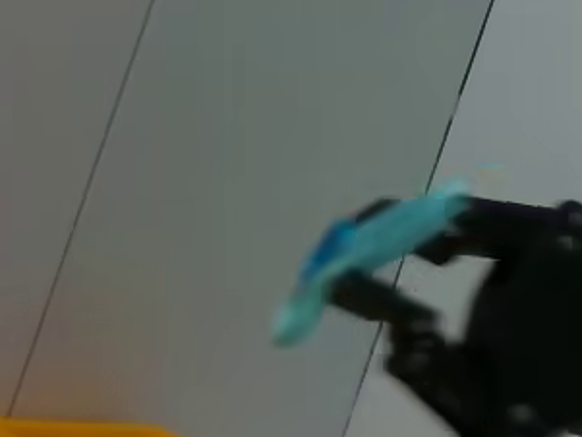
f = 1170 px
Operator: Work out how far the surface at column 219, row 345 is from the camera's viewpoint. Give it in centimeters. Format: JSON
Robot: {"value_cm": 70.0}
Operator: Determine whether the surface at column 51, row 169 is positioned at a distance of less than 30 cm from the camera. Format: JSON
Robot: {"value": false}
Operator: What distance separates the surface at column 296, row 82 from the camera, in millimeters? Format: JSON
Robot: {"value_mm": 687}
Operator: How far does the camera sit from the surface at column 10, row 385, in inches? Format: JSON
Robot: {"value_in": 21.4}
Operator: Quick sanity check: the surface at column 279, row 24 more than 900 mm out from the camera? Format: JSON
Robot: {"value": false}
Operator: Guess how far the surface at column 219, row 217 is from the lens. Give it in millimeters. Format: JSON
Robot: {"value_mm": 657}
